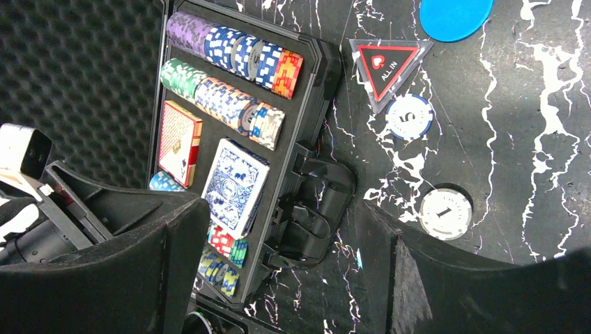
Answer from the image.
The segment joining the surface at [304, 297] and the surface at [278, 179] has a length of 17.3 centimetres.
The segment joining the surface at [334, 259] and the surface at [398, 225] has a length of 25.1 centimetres.
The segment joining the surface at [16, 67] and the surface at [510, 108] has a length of 53.9 centimetres.
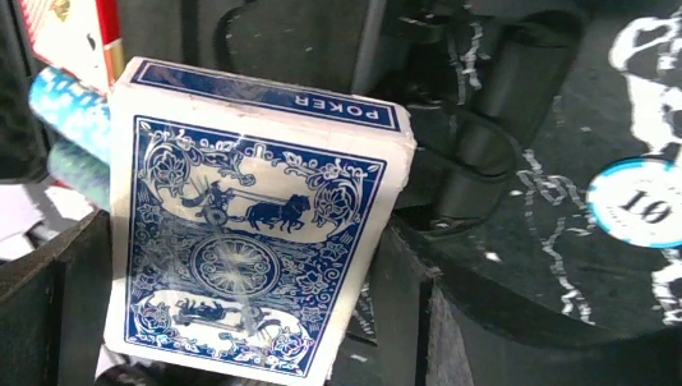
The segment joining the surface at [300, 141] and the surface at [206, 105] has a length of 2.1 centimetres.
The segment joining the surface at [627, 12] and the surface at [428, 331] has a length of 15.2 centimetres.
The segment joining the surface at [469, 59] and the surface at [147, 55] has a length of 14.1 centimetres.
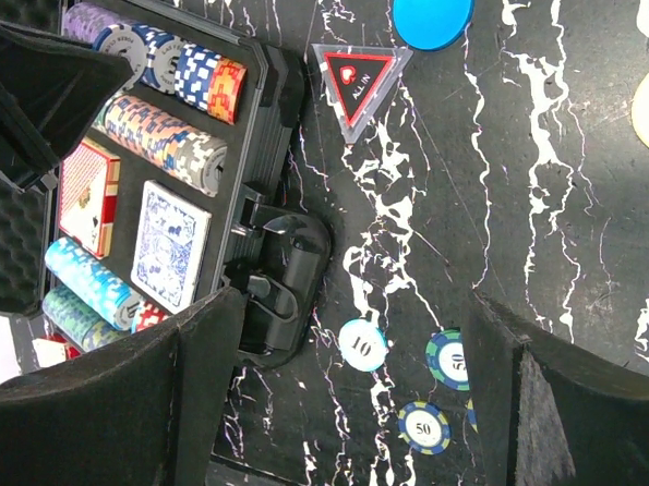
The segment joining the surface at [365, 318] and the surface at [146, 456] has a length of 26.5 centimetres.
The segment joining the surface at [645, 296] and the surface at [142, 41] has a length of 35.3 centimetres.
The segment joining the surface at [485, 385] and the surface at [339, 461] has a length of 31.2 centimetres.
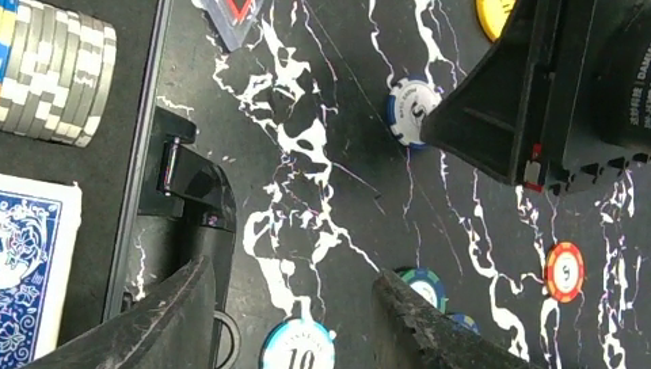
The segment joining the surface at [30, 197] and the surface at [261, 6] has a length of 14.3 centimetres.
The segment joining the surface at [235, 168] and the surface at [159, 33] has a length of 8.5 centimetres.
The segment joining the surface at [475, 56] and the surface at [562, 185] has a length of 13.9 centimetres.
